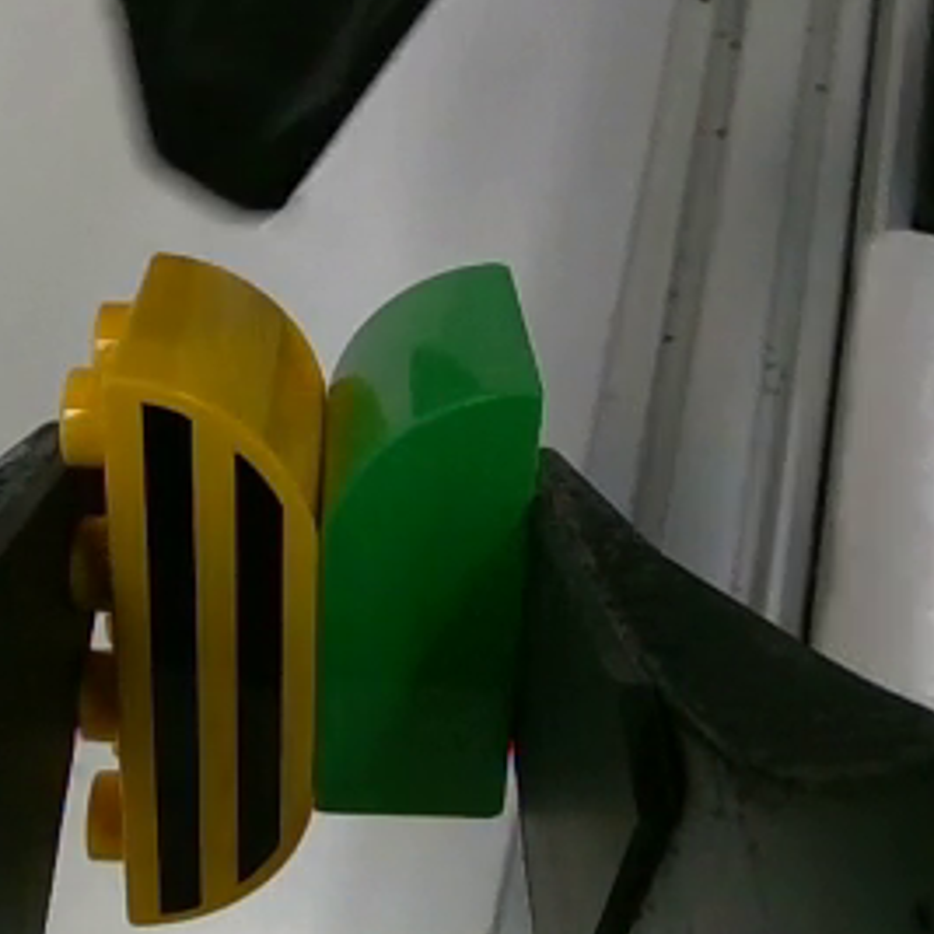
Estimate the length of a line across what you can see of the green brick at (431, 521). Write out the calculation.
True size ≈ 5.3 cm
Edges: (418, 813), (442, 275)
Apparent size = √((442 - 418)² + (813 - 275)²) = 539 px
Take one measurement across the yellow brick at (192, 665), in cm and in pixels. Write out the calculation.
True size ≈ 6.5 cm
Edges: (192, 260), (192, 914)
Apparent size = 914 - 260 = 654 px
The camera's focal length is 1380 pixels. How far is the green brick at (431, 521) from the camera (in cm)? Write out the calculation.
Depth = focal length · true size / apparent size = 1380 · 5.3 / 539 = 13.6 cm
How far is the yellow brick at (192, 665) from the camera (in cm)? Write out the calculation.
Depth = focal length · true size / apparent size = 1380 · 6.5 / 654 = 13.7 cm
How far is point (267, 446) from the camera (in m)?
0.12
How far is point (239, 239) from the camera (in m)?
0.40
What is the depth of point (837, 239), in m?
0.40
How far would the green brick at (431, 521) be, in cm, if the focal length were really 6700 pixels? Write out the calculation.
Depth = focal length · true size / apparent size = 6700 · 5.3 / 539 = 65.9 cm
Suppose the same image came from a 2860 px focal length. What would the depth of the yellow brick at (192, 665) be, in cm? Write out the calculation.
Depth = focal length · true size / apparent size = 2860 · 6.5 / 654 = 28.4 cm
